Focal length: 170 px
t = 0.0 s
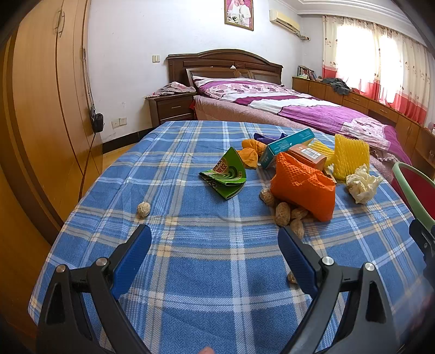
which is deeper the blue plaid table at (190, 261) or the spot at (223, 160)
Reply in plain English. The spot at (223, 160) is further.
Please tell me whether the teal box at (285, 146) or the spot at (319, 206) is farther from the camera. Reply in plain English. The teal box at (285, 146) is more distant.
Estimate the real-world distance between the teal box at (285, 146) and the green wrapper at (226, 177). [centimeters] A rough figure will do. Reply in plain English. It comes to 9cm.
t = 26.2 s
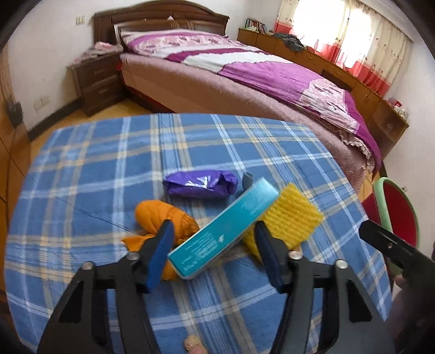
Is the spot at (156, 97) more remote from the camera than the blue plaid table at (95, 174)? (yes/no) yes
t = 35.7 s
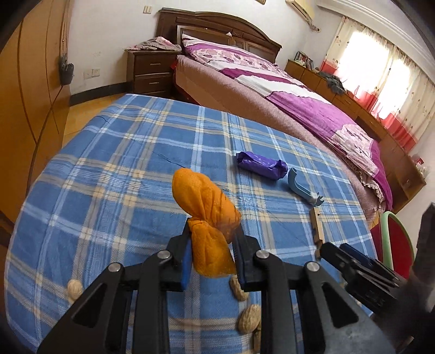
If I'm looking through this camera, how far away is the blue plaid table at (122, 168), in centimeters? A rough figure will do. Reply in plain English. It's roughly 18cm from the lens.
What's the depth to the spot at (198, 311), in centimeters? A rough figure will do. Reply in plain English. I'd say 11cm.
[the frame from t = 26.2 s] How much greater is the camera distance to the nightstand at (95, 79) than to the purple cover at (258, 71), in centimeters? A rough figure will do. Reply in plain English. It's 21cm deeper.
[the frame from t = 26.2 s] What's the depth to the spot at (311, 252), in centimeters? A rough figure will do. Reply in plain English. Somewhere near 16cm.
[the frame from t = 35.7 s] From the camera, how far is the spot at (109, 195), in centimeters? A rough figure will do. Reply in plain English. The depth is 15cm.
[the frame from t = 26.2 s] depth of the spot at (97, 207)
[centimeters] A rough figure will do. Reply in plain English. It's roughly 15cm from the lens.
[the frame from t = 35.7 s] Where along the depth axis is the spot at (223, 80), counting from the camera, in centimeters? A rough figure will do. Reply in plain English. Somewhere near 96cm.
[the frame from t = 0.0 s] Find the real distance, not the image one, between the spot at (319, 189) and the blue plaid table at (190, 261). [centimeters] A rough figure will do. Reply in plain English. Approximately 13cm.
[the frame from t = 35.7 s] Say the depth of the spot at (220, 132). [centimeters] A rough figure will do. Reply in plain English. The depth is 28cm.
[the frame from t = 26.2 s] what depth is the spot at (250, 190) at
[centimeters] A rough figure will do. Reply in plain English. 11cm or so.
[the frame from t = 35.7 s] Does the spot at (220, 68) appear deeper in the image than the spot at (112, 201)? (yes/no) yes
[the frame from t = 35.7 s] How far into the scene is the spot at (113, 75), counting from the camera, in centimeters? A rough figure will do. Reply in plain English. 121cm from the camera.
